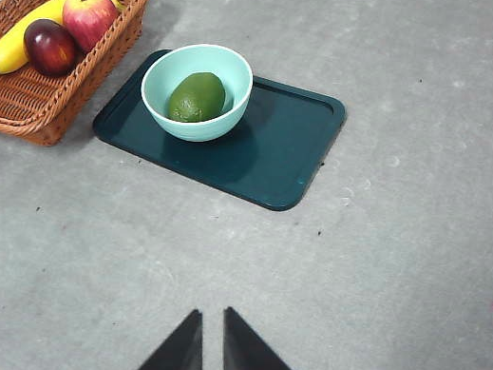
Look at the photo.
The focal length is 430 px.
<question>How wide must the gripper open to fit around the dark maroon round fruit at (49, 47)? [cm]</question>
<answer>5.9 centimeters</answer>
<question>Verify: width of the round teal ceramic bowl > 20 centimeters? Answer yes or no.</question>
<answer>No</answer>
<question>Not the pixel distance, the real one: how far is the round teal ceramic bowl at (231, 72) from the red-orange peach-like fruit at (89, 16)? [cm]</question>
<answer>19.2 centimeters</answer>
<question>Kindly provide the distance between the yellow banana at (19, 43) and the flat dark rectangular tray at (290, 146). [cm]</question>
<answer>36.3 centimeters</answer>
